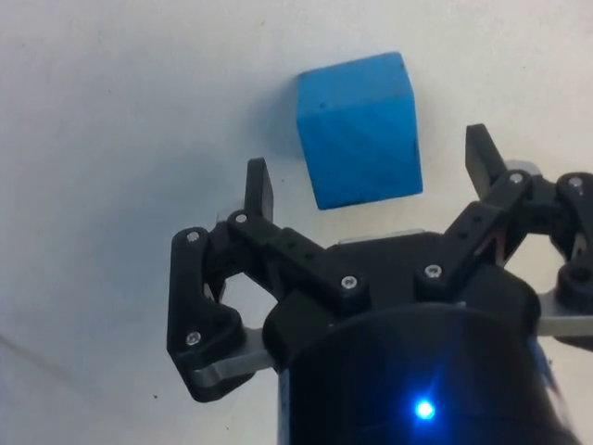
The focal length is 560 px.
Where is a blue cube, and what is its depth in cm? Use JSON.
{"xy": [359, 129], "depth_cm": 23.6}
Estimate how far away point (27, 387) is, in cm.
43.5
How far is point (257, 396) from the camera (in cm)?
43.3
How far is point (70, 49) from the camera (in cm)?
27.5
